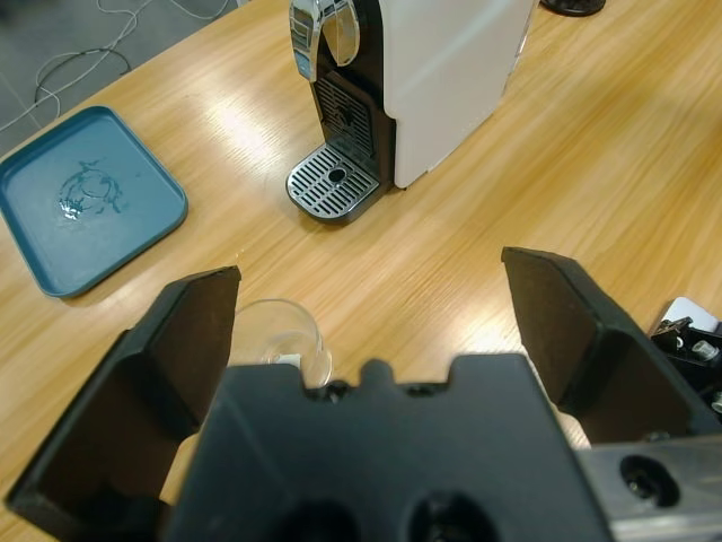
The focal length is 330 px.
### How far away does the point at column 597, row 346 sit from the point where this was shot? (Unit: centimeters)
7.4

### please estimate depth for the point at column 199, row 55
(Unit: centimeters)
46.8

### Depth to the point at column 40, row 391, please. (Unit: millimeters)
305

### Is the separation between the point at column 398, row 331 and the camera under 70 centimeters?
Yep

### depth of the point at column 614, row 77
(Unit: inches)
16.9

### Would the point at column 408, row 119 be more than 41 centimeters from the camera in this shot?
Nope

